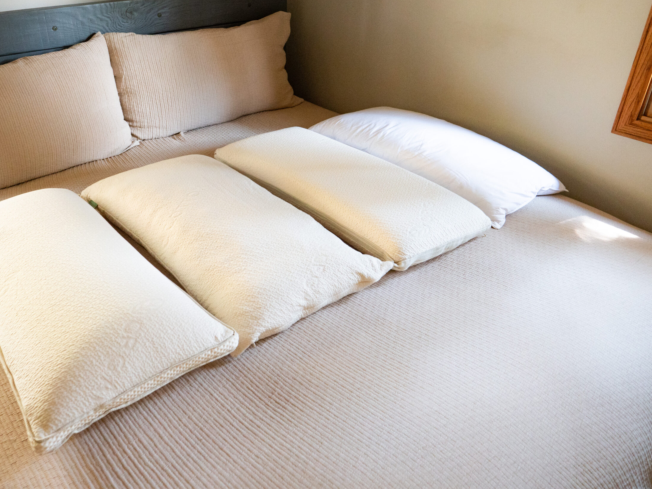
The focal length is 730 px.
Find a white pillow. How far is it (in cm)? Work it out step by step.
Position in the image: (232, 244)
Endpoints: (102, 180), (344, 295)
Size in the image = sqrt((344 - 102)^2 + (295 - 180)^2) = 268 px
Actual size: about 52.0 cm
Depth = focal length * actual size / size in the image = 730 * 52.0 / 268 = 141.6 cm
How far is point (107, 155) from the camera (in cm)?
192.1
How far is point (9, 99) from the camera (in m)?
1.741
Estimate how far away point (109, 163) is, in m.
1.903
